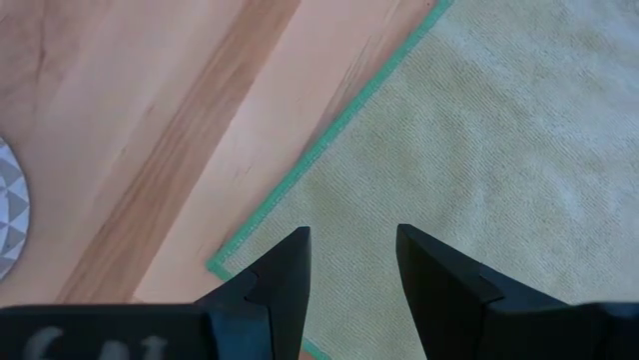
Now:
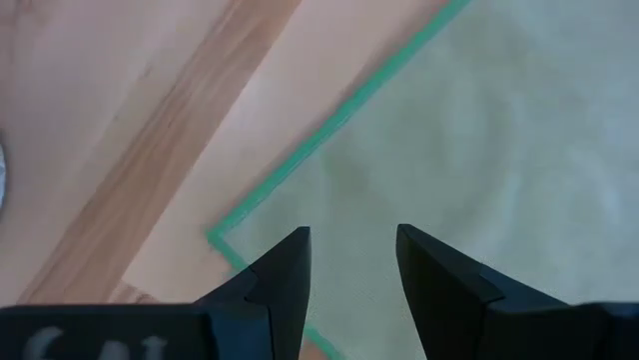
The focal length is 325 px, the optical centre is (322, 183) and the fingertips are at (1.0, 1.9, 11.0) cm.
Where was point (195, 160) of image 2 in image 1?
[192, 187]
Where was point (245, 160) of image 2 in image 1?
[237, 187]
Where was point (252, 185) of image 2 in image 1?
[245, 212]
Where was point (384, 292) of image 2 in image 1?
[373, 301]
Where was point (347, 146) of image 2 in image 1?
[330, 169]
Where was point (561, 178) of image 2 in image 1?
[523, 184]
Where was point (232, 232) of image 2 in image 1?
[229, 260]
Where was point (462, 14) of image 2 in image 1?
[422, 43]
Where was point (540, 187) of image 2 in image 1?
[505, 193]
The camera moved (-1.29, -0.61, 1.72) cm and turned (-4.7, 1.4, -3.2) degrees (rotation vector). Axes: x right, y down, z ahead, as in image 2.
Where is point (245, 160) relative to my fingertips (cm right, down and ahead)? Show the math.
Match in image 1: (237, 187)
Lens distortion: small
Without the rotation = (237, 187) rotated by (4.7, -1.4, 3.2) degrees = (229, 155)
Shift in x = 229 - 245 = -16 px
Pixels from centre = 229 - 322 = -93 px
Depth = (focal length * move right - pixels from centre * move ahead) / shift = (325 * (-1.29) - (-93) * 1.72) / (-16) = (-419.25 - (-159.96)) / (-16) = -259.29 / (-16) = 16.2 cm
Right of the camera = (x - centre x) * depth / focal length = (245 - 322) * 16.2 / 325 = -3.8 cm
Down from the camera = (y - centre y) * depth / focal length = (160 - 183) * 16.2 / 325 = -1.1 cm
From the fingertips = (right, down, depth) - fingertips = (-3.8, -1.1, 16.2) - (1.0, 1.9, 11.0) = (-4.8, -3.0, 5.2) cm
Is that point where the fingertips would close? no
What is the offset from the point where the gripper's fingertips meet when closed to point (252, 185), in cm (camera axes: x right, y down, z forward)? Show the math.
Match in image 1: (245, 212)
Lens distortion: small
Without the rotation = (245, 212) rotated by (4.7, -1.4, 3.2) degrees = (236, 181)
Shift in x = 236 - 252 = -16 px
Pixels from centre = 236 - 322 = -86 px
Depth = (focal length * move right - pixels from centre * move ahead) / shift = (325 * (-1.29) - (-86) * 1.72) / (-16) = (-419.25 - (-147.92)) / (-16) = -271.33 / (-16) = 17.0 cm
Right of the camera = (x - centre x) * depth / focal length = (252 - 322) * 17.0 / 325 = -3.7 cm
Down from the camera = (y - centre y) * depth / focal length = (185 - 183) * 17.0 / 325 = 0.1 cm
From the fingertips = (right, down, depth) - fingertips = (-3.7, 0.1, 17.0) - (1.0, 1.9, 11.0) = (-4.7, -1.8, 6.0) cm
Is that point where the fingertips would close? no
